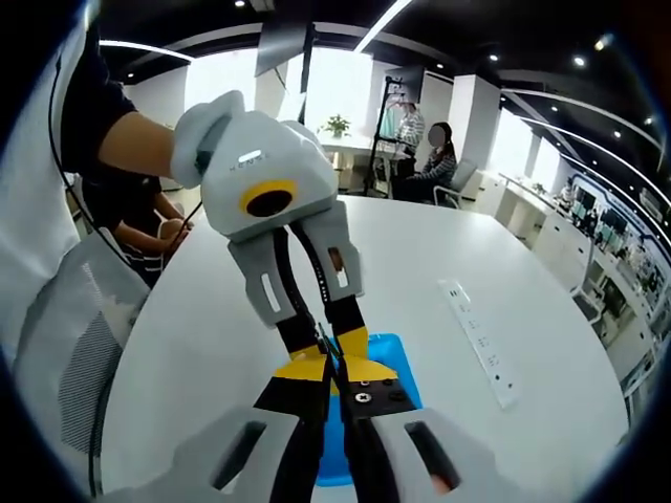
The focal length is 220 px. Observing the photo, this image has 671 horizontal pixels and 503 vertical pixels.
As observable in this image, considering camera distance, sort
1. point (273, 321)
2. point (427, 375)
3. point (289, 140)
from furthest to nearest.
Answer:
point (427, 375)
point (273, 321)
point (289, 140)

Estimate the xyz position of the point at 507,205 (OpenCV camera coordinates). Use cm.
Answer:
(226.0, -66.6, 221.9)

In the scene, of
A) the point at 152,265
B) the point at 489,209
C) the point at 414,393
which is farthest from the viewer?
the point at 489,209

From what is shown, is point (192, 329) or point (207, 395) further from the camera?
point (192, 329)

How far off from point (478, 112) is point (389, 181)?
8.949ft

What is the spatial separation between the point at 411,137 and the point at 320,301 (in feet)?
7.19

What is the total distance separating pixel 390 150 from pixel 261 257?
2.19m

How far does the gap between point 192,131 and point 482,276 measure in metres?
0.59

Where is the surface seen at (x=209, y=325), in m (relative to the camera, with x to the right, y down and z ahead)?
(-0.191, 0.104, 0.283)

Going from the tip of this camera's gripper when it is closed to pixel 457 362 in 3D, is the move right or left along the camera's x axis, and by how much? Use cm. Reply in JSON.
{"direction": "right", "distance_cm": 18.3}

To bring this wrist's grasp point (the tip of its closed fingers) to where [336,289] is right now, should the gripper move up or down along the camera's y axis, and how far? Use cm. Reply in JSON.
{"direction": "up", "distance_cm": 4.0}

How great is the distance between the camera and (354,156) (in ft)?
8.82

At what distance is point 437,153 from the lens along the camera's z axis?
1834 millimetres

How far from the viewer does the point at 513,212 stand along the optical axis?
2.23m

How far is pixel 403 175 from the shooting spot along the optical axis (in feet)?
7.28

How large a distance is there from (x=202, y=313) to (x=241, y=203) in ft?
0.94

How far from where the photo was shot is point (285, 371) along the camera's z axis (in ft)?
0.29

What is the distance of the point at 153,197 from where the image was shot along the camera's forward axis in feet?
2.58

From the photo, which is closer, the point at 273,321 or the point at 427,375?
the point at 273,321

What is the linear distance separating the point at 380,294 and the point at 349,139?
2.66 m

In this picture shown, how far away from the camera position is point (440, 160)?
184.4 cm

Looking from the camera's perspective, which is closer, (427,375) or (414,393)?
(414,393)

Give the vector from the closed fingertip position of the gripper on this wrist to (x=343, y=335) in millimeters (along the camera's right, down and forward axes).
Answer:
(1, -10, 14)

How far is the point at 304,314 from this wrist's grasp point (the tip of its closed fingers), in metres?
0.04

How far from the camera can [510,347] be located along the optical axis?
0.29m

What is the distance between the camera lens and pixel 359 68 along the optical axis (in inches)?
118.03

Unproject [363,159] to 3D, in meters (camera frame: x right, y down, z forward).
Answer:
(0.345, -1.234, 2.628)
